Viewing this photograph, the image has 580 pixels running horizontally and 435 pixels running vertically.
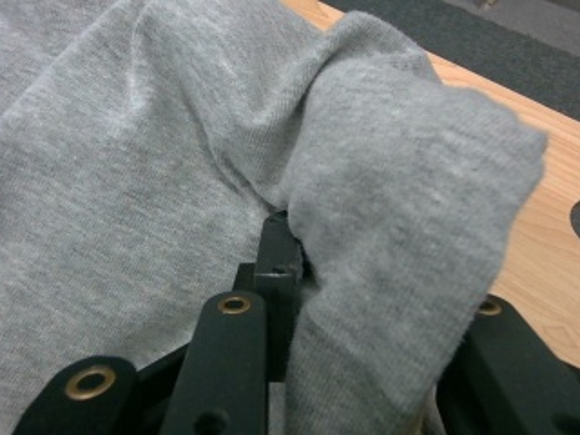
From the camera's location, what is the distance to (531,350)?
0.196ft

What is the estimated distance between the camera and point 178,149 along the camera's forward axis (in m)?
0.13

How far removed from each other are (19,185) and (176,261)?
5.1 cm

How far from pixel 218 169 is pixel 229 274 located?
0.04 m

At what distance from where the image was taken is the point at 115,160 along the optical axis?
0.12m

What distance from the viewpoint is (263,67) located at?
0.12 meters

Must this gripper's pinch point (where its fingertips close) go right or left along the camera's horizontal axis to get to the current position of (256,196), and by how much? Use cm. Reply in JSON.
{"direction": "left", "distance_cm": 2.3}

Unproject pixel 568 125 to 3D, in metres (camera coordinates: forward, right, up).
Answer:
(0.334, 0.243, 0.080)

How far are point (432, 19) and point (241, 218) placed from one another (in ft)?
4.83

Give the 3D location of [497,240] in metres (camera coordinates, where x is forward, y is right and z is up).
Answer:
(0.061, 0.033, -0.004)

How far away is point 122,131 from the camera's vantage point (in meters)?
0.12

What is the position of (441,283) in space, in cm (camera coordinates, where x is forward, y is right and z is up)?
(6.2, 2.4, -1.1)

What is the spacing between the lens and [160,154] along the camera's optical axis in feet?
0.42

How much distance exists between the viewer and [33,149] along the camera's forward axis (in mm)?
120

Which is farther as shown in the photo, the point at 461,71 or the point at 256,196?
the point at 461,71

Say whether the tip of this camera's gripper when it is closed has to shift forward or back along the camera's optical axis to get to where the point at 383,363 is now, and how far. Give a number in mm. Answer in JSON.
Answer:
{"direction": "back", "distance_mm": 46}

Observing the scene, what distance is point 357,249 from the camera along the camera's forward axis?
73 millimetres

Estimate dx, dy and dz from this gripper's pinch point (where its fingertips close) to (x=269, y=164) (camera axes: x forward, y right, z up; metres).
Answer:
(0.007, -0.018, 0.023)

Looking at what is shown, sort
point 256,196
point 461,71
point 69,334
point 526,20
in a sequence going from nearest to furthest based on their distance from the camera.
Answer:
point 69,334, point 256,196, point 461,71, point 526,20

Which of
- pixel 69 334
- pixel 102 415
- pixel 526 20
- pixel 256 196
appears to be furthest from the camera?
pixel 526 20

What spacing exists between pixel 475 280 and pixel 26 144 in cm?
12.7

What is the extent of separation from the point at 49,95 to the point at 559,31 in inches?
61.16

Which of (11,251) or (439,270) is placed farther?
(11,251)

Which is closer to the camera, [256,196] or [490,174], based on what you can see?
[490,174]

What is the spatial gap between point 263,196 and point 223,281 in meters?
0.03

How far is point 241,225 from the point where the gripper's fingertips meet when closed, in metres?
0.03

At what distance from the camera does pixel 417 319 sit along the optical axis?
0.207 ft
